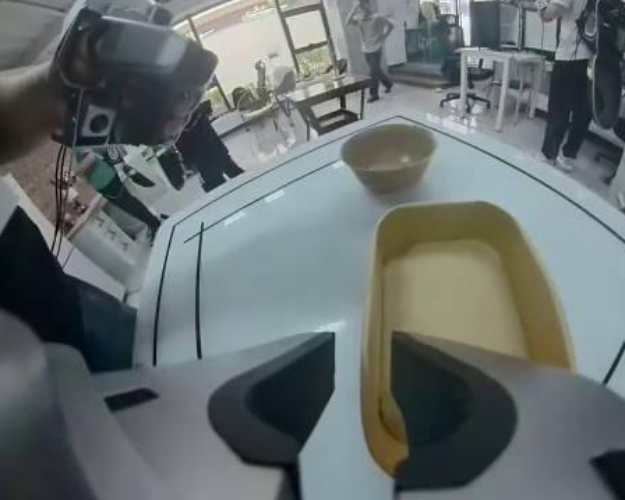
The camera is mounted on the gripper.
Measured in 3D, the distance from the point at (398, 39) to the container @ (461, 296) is 207 inches.
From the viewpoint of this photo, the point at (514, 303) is 4 inches away.
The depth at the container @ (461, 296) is 5 inches.
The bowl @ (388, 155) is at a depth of 10 inches.
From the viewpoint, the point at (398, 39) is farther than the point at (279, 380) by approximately 108 inches.
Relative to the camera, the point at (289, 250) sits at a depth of 9 inches.
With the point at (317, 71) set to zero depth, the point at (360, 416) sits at -134 inches.
